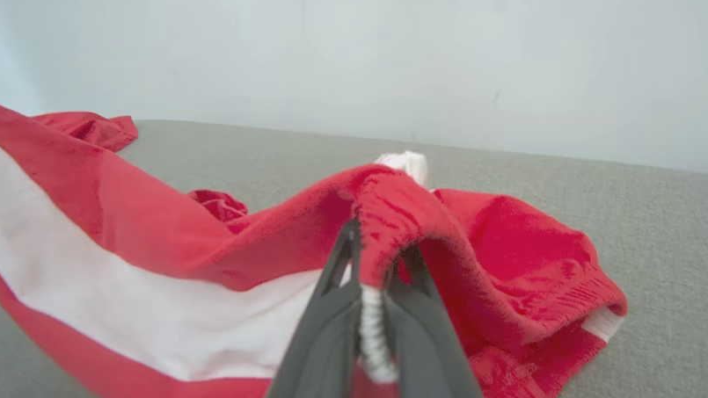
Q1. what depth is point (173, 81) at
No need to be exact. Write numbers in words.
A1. eighty-four centimetres

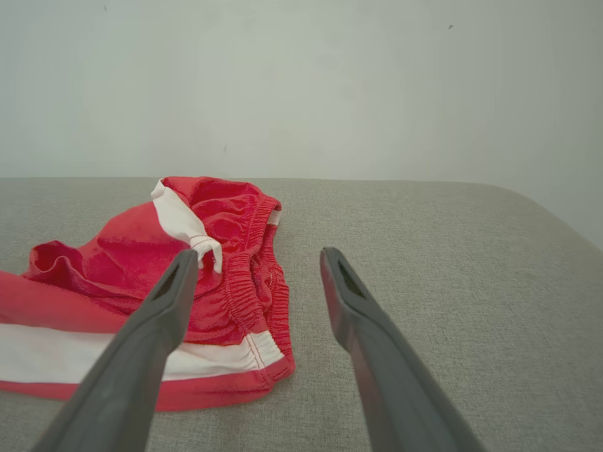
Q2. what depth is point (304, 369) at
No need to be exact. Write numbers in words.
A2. nineteen centimetres

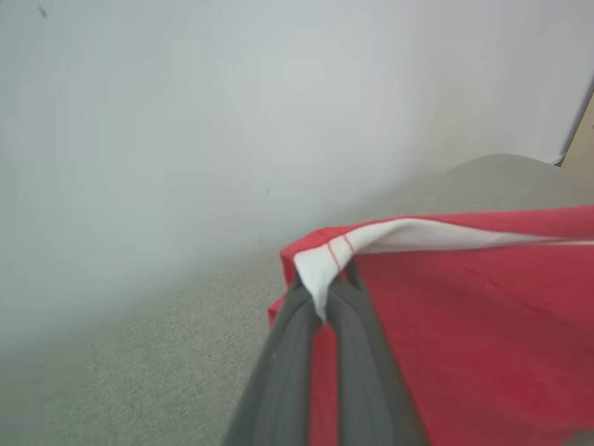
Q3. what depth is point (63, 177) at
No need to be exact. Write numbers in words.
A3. thirty-five centimetres

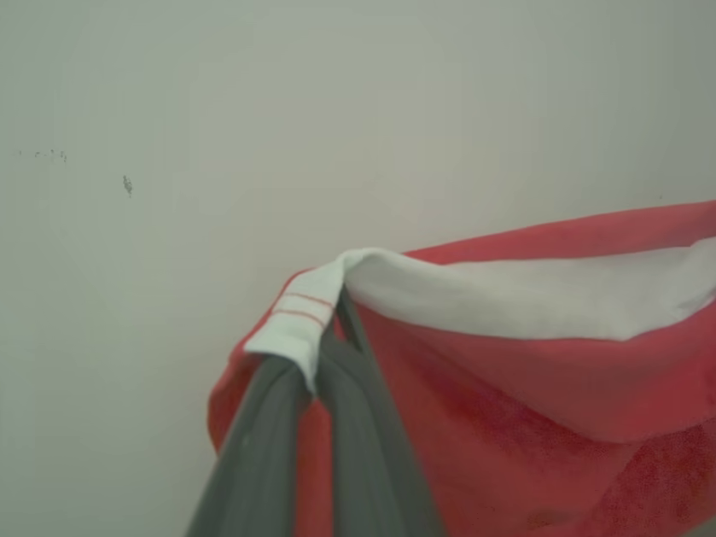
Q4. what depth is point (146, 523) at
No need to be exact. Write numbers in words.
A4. twenty-seven centimetres

